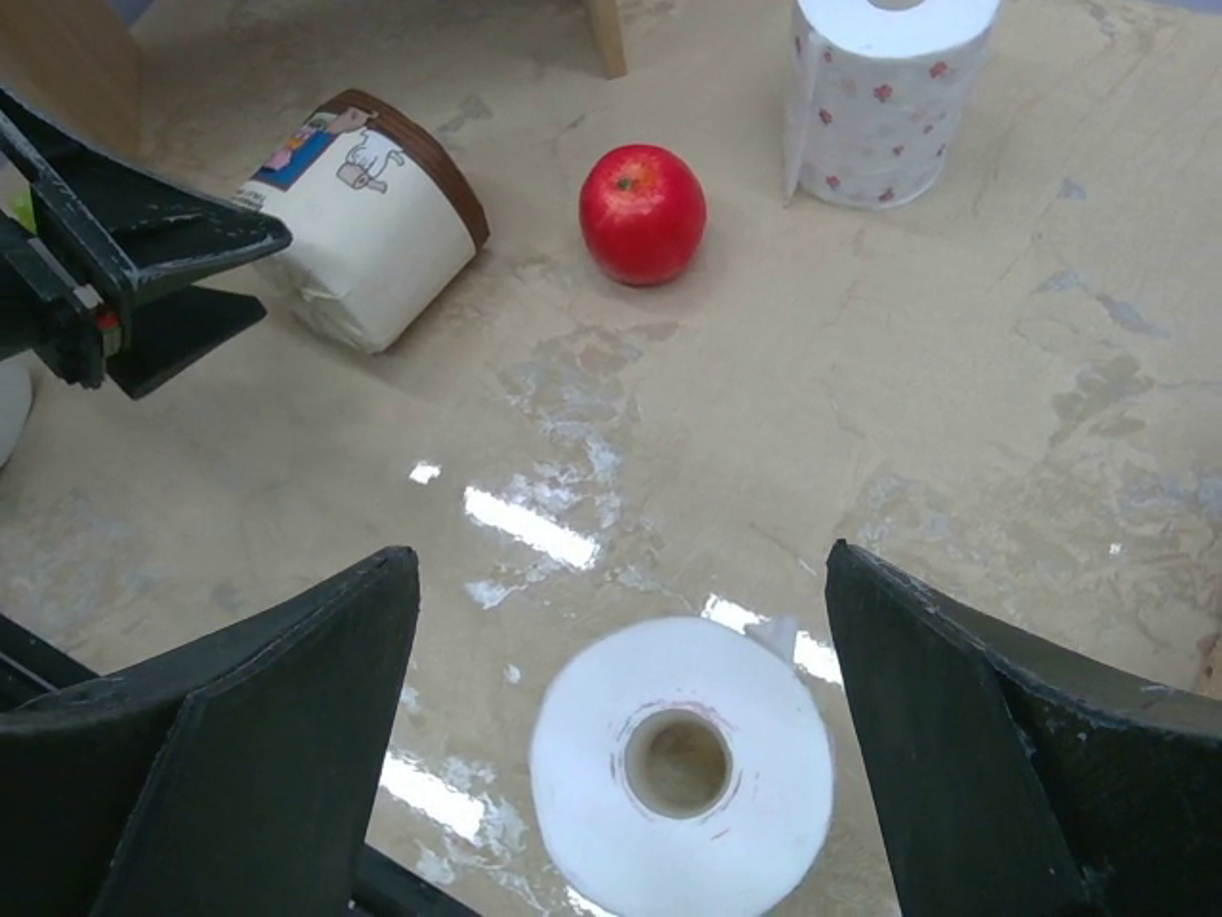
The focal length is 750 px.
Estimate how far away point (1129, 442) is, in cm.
40.8
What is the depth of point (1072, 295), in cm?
44.4
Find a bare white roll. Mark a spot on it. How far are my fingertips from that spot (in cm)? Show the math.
Where the fingertips would meet: pixel (619, 560), depth ≈ 14.9 cm
Bare white roll: pixel (673, 702), depth ≈ 27.8 cm
Forward = object depth - fingertip depth = 27.8 - 14.9 = 12.9 cm
Right of the fingertips ≈ 1.9 cm
Down from the fingertips ≈ 6.8 cm
Straight-line distance = √(forward² + right² + down²) = √(12.9² + 1.9² + 6.8²) = 14.7 cm
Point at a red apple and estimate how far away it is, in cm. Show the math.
Pixel: (642, 211)
Edges: (642, 146), (642, 285)
Size in pixels = 285 - 146 = 139 px
Physical size ≈ 7.9 cm
Depth = focal length · physical size / size in pixels = 750 · 7.9 / 139 = 42.6 cm
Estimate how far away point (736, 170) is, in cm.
50.8
